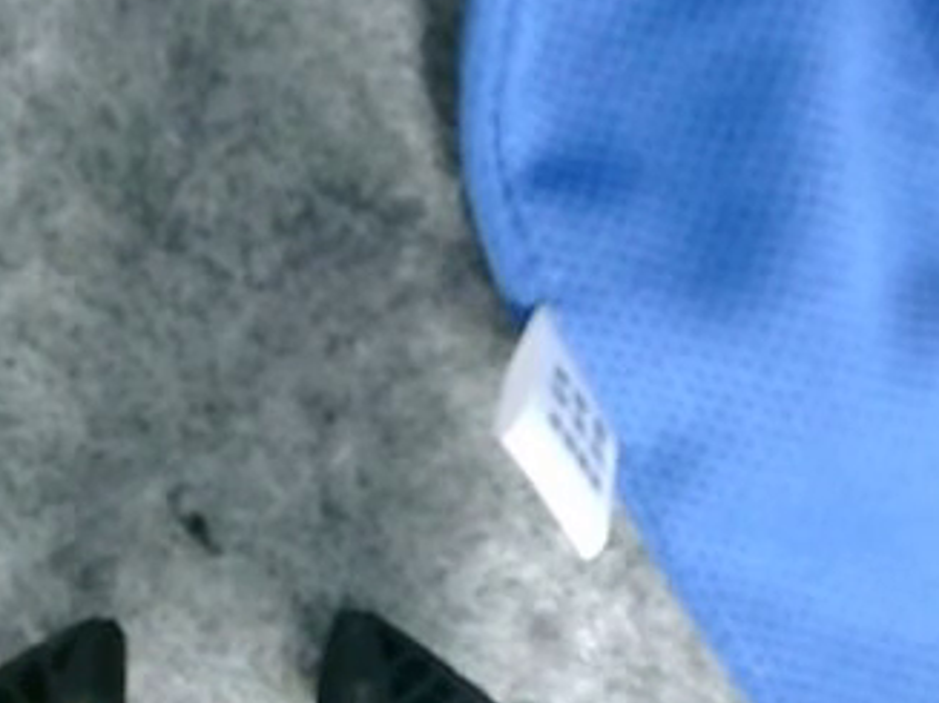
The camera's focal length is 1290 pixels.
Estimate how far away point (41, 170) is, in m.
0.12
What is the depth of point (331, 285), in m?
0.12
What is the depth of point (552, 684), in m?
0.12
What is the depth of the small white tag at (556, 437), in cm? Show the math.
Physical size: about 1.8 cm
Opposite edges: (512, 353), (608, 536)
Size in the image = sqrt((608 - 512)^2 + (536 - 353)^2) = 207 px
Depth = focal length * physical size / size in the image = 1290 * 1.8 / 207 = 11.2 cm
